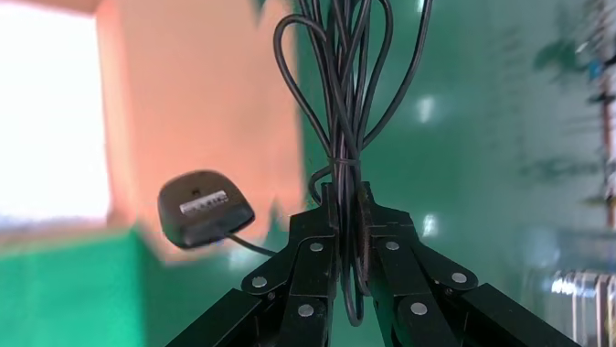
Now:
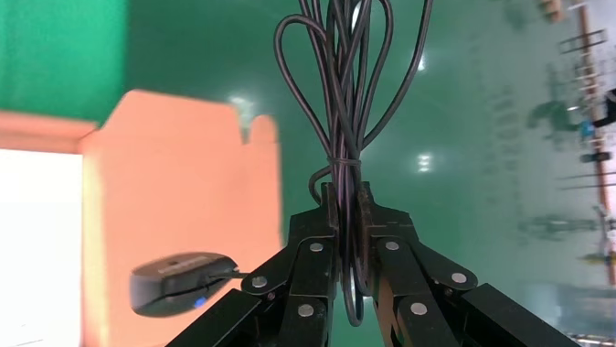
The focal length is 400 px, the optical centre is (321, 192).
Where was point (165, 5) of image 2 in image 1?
out of view
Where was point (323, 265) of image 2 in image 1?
on the gripper
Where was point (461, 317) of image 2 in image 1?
on the gripper
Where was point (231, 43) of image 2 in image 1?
out of view
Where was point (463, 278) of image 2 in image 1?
on the gripper
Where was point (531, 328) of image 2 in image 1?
on the gripper
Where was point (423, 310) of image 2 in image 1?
on the gripper
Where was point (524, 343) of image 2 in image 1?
on the gripper
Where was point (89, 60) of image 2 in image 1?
out of view
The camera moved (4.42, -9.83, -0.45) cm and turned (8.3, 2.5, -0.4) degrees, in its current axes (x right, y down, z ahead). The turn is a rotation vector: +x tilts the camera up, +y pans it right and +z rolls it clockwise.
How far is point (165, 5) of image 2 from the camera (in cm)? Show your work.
Same point in image 1: out of view, so can't triangulate
Depth by eye ≈ 55.6 cm
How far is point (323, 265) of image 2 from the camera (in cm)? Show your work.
Same point in image 1: it moves with the camera, so can't triangulate
Depth by eye ≈ 10.7 cm
